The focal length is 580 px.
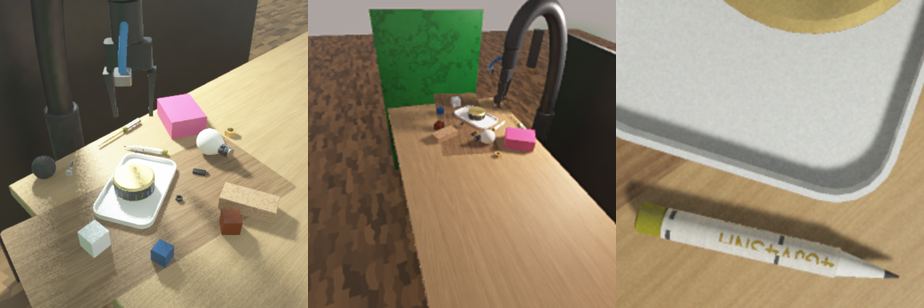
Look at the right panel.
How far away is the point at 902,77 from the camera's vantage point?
210mm

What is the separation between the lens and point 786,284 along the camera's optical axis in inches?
9.37

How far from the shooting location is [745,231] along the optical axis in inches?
8.90

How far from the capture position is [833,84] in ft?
0.704

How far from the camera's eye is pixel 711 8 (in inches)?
8.44

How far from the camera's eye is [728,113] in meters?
0.222

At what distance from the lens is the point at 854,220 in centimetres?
22.8

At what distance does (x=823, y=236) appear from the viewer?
23.1cm

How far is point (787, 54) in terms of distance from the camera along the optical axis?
0.214 meters

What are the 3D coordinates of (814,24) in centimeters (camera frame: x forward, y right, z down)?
(17.8, 1.4, -4.0)
